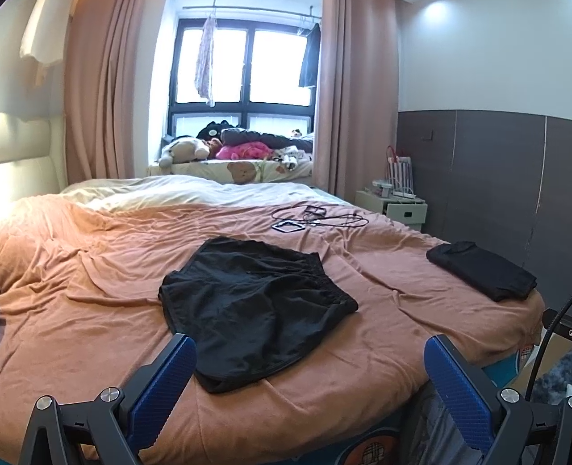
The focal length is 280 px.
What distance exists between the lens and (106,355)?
346mm

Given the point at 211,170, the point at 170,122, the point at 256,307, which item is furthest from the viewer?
the point at 170,122

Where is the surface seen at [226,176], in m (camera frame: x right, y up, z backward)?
(-0.431, 0.404, -1.917)

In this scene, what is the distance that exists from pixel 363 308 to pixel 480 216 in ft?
4.939

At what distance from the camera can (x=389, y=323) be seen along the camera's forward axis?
1.511 ft

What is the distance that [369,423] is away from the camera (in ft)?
0.932

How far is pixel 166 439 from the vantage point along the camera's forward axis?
0.700 feet

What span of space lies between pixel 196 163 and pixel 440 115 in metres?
1.842

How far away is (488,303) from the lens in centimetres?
50.4

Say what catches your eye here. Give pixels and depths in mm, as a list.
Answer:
- bed [82,302]: 479 mm

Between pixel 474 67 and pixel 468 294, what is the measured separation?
1.759m

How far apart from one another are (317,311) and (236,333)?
14.4cm

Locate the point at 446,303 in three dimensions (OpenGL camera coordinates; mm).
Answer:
(360, -155, -522)

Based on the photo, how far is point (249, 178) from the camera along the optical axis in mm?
1980

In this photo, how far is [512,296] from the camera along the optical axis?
0.504 meters

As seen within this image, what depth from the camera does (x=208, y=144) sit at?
7.196 feet

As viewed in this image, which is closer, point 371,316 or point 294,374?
point 294,374

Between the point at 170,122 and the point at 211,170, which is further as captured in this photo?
the point at 170,122
